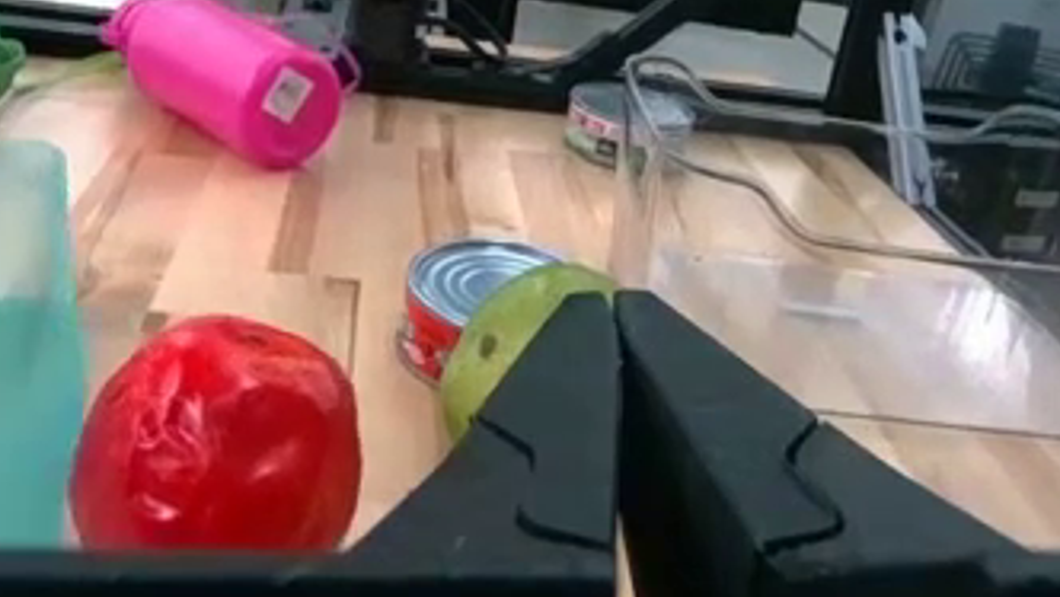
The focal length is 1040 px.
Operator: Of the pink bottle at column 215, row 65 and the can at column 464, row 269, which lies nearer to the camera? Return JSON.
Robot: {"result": "can"}
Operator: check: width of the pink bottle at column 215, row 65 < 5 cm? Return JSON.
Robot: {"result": false}
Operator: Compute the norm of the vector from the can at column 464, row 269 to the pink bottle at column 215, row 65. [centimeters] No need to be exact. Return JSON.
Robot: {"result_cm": 23}
